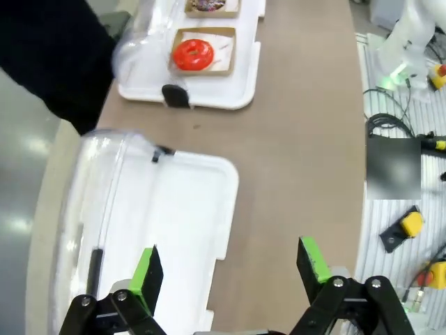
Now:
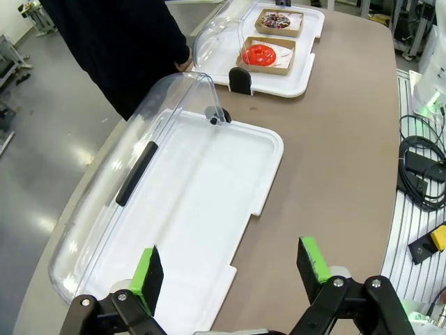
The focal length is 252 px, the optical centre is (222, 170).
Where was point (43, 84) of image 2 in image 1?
out of view
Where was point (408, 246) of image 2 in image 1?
[380, 235]
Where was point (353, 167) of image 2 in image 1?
[317, 184]
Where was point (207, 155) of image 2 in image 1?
[156, 197]
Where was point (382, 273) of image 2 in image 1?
[357, 266]
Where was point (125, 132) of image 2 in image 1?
[62, 221]
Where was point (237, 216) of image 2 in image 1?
[203, 262]
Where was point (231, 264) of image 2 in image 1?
[208, 308]
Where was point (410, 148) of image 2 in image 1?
[374, 130]
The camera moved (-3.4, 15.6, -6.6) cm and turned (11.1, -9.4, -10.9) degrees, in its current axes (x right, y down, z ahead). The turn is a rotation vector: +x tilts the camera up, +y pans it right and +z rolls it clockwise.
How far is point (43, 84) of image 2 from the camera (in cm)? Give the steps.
In image 1: out of view, so can't triangulate
Depth ~ 260.5 cm
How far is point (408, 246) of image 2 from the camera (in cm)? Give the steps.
In image 1: (380, 235)
Lens distortion: too large to triangulate
Depth ~ 49.4 cm
